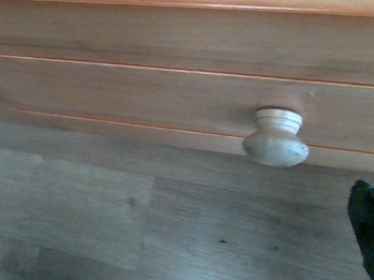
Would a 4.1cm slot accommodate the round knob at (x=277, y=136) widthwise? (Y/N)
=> Y
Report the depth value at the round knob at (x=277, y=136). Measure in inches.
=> About 6.4in
